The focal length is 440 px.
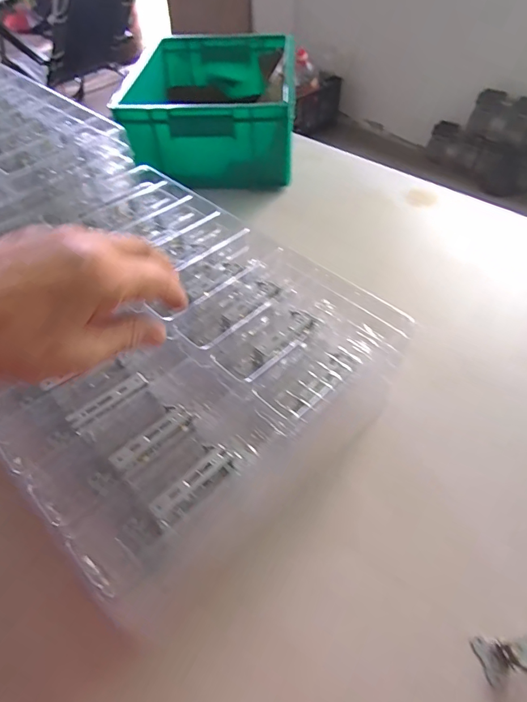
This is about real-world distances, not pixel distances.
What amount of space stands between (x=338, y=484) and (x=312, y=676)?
16.2cm

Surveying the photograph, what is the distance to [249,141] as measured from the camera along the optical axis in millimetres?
772

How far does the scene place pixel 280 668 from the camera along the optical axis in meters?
0.379

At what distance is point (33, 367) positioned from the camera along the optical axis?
222mm

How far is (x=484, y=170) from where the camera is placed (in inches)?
93.12

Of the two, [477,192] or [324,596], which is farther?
[477,192]

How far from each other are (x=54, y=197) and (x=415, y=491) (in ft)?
1.886

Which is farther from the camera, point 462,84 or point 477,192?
point 477,192

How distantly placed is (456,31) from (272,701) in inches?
108.00

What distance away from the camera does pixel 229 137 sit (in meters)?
0.770

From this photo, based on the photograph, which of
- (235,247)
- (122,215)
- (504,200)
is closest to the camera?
(235,247)

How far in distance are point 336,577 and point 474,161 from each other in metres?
2.543

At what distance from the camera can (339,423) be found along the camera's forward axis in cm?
48.4

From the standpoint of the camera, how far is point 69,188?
1.970 ft

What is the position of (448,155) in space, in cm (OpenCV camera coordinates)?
(101.6, -107.5, 243.1)

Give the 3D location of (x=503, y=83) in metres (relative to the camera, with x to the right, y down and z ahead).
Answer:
(1.135, -1.266, 2.094)

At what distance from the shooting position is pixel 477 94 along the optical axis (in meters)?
2.202

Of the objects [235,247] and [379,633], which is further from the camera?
[235,247]

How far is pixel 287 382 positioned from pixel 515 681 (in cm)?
28.8

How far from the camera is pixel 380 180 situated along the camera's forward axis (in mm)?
850

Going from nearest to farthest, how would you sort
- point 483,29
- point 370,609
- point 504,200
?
point 370,609, point 483,29, point 504,200

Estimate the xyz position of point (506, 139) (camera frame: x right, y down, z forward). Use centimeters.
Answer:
(121.0, -105.5, 220.5)

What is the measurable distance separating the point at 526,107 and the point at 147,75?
198.8 centimetres
